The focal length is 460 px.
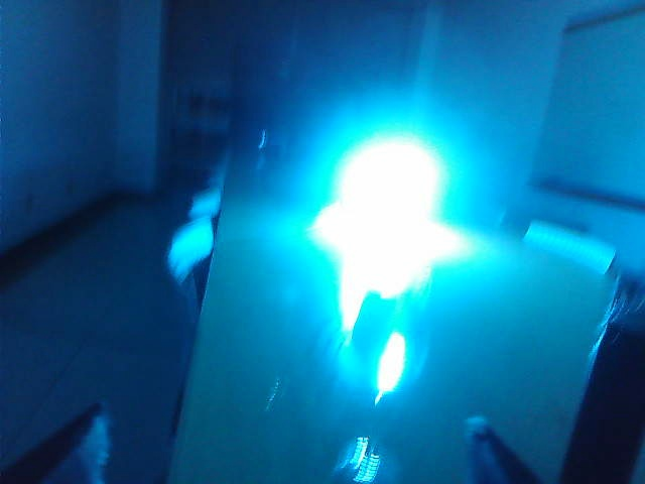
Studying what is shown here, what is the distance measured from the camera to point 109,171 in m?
4.072

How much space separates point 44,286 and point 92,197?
5.202 ft

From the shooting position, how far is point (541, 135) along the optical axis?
2297mm

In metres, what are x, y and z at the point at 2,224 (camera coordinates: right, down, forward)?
(-1.904, -0.109, 2.659)

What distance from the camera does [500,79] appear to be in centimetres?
228.9

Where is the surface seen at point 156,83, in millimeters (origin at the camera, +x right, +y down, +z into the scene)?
(-1607, -1475, 4240)

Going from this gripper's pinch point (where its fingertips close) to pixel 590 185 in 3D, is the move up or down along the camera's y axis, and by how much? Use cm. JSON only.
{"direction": "up", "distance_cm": 29.6}

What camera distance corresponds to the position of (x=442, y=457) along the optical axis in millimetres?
528

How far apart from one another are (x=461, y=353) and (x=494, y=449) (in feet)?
2.438

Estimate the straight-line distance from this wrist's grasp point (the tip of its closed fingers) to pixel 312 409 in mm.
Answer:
522

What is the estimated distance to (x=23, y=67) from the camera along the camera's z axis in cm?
276.8

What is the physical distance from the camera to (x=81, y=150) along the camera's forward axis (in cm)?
354.3

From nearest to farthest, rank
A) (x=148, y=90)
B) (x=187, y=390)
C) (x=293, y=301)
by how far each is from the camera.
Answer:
(x=187, y=390)
(x=293, y=301)
(x=148, y=90)

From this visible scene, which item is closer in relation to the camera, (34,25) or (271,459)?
(271,459)

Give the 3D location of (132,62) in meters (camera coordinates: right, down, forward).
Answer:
(-1.797, -1.640, 4.165)

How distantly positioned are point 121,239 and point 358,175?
84.06 inches

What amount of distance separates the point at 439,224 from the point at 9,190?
249.2 centimetres

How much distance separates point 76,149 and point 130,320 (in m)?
1.976

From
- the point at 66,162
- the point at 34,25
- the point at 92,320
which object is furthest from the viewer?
the point at 66,162

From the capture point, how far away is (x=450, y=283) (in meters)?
1.166

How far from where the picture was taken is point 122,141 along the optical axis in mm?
4269

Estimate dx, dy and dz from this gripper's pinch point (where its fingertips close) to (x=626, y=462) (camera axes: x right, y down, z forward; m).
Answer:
(0.309, 0.185, 0.369)

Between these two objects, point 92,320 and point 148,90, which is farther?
point 148,90

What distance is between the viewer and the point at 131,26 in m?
4.103

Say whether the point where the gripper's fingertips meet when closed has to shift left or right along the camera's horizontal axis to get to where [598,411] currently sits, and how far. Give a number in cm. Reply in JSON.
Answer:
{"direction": "right", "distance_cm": 29.6}

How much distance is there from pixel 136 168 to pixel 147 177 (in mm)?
125

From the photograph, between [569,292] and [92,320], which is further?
[92,320]
